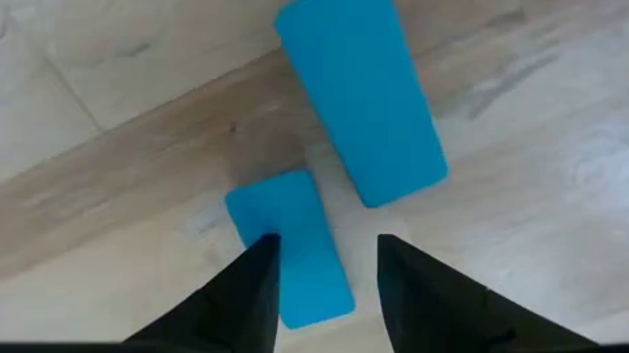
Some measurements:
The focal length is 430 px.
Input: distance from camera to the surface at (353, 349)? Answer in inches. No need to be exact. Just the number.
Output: 6
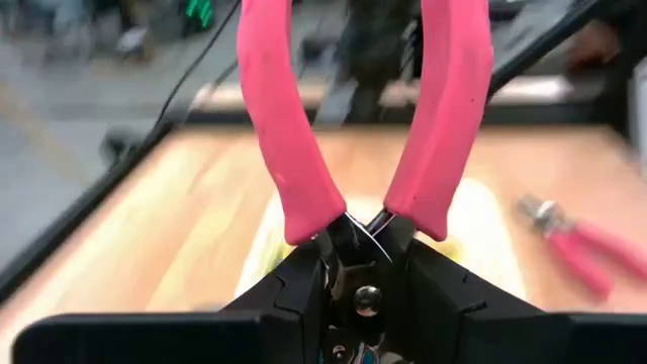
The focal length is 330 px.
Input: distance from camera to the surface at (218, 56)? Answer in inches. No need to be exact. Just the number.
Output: 138
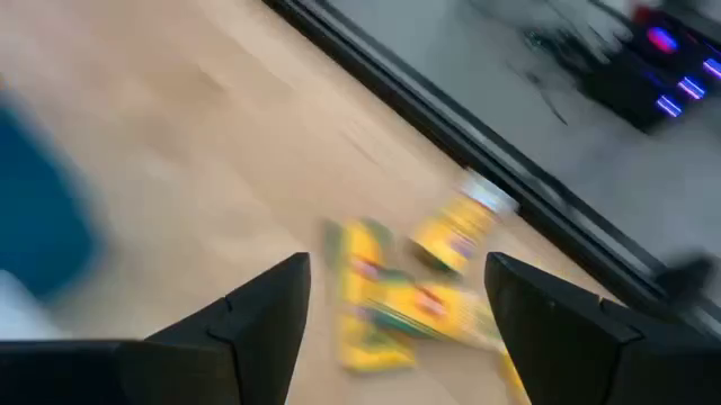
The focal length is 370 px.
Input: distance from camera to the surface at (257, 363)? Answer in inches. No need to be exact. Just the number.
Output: 3
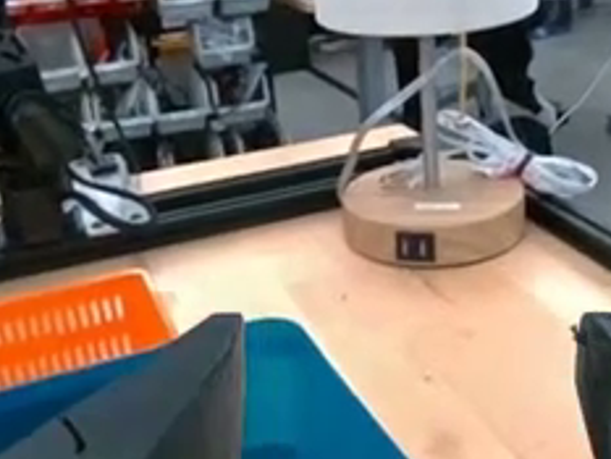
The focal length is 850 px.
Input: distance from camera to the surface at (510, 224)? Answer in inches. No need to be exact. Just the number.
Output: 25
